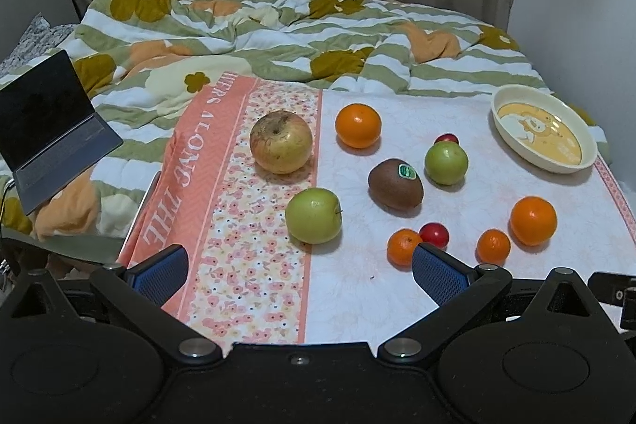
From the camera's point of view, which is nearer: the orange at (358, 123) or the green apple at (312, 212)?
the green apple
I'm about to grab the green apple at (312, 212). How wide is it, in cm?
Probably around 5.3 cm.
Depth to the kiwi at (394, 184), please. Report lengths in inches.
Somewhere near 14.0 in.
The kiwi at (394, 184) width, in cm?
Something like 5.4 cm.
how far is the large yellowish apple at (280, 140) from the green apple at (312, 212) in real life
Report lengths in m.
About 0.094 m, straight-line.
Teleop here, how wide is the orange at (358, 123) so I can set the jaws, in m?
Close to 0.057 m.
